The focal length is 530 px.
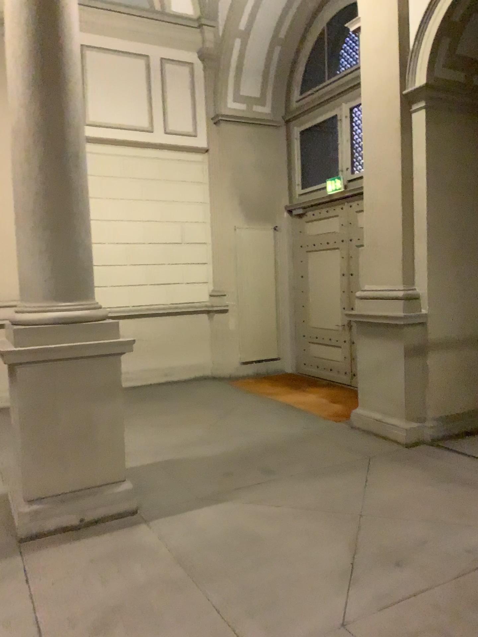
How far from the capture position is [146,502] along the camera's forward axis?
4.06 meters

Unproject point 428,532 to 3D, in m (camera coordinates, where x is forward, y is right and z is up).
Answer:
(3.48, 1.25, -1.45)

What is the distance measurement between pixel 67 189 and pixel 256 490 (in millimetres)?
2716

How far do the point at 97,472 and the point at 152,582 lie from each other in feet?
3.49

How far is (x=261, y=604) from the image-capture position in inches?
110

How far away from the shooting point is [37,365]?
3.63 meters

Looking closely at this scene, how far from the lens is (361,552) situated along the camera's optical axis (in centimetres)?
326

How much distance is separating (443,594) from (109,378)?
2513 mm

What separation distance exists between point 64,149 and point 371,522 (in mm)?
3385

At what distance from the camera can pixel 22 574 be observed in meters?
3.16

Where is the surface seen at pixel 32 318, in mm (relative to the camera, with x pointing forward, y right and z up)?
(3652, -1414, -48)

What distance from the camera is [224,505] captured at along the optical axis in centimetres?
398

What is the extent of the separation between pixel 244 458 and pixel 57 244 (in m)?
2.57

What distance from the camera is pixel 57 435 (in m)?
3.73

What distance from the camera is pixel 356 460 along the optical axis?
4840mm

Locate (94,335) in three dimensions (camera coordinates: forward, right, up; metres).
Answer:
(3.84, -1.04, -0.18)

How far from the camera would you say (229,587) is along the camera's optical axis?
2957 mm

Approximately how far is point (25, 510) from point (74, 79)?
121 inches
